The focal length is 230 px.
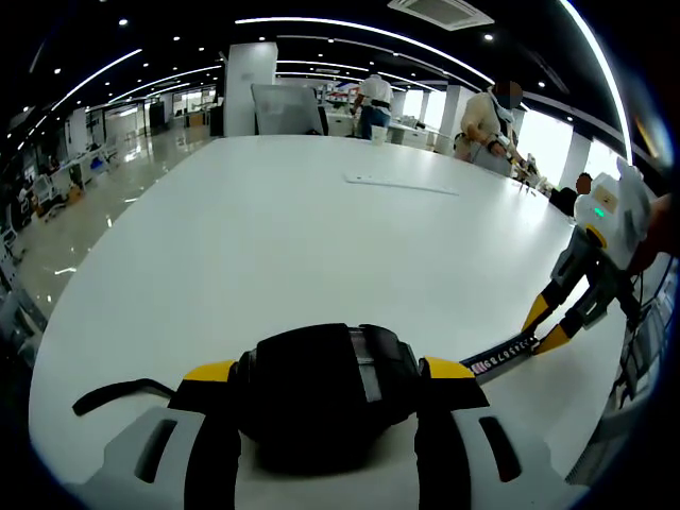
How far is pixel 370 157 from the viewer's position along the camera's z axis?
0.679 metres

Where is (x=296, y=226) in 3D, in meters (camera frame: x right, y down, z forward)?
(-0.052, -0.047, 0.294)

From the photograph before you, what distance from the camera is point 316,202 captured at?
0.358 meters

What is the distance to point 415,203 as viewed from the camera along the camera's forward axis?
419mm

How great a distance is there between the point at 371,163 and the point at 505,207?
0.448 m

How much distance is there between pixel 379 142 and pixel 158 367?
99.5cm

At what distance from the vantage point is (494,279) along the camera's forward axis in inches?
10.20

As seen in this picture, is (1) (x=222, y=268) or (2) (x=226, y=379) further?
(1) (x=222, y=268)

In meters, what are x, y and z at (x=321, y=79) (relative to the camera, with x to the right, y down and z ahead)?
(-0.415, -5.221, 4.888)

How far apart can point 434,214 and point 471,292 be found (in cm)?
20.4

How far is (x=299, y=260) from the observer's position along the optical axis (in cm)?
24.2

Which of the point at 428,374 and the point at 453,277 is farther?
the point at 453,277

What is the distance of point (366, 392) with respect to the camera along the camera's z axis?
0.067 meters

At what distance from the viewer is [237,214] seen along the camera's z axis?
0.305 meters

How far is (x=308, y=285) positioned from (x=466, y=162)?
4.944 ft

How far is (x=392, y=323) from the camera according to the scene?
193 millimetres

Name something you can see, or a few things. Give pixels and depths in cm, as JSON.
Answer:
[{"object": "blade", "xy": [502, 354], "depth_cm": 15.3}, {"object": "black tape measure case", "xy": [324, 388], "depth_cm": 6.8}]

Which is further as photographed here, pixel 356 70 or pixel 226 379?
pixel 356 70
